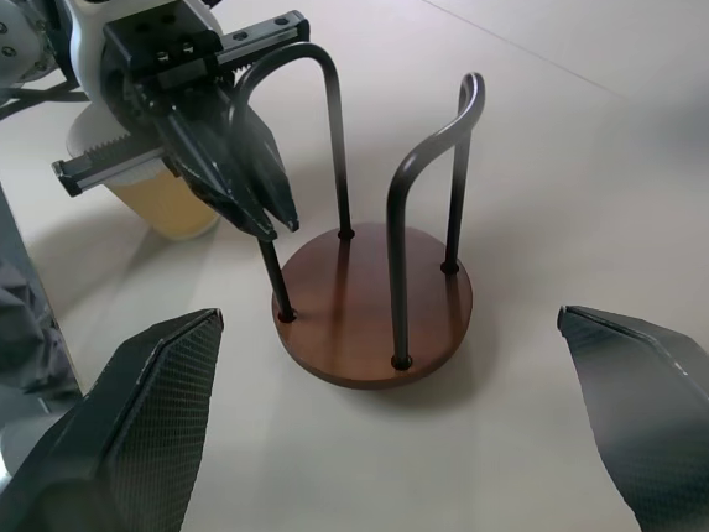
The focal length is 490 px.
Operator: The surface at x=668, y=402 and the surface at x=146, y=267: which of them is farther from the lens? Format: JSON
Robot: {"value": "surface at x=146, y=267"}
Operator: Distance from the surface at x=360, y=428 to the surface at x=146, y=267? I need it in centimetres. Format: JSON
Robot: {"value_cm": 18.2}
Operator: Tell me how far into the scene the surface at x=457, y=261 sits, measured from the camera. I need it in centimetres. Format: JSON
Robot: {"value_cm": 24.8}
